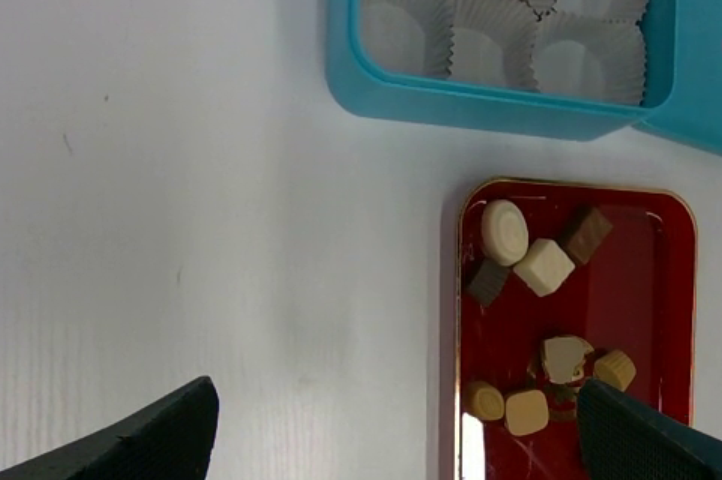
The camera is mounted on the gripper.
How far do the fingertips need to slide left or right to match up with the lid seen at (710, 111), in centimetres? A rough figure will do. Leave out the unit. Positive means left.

-21

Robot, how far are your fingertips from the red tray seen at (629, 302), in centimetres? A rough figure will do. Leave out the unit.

28

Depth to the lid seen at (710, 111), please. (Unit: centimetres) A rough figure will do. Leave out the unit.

40

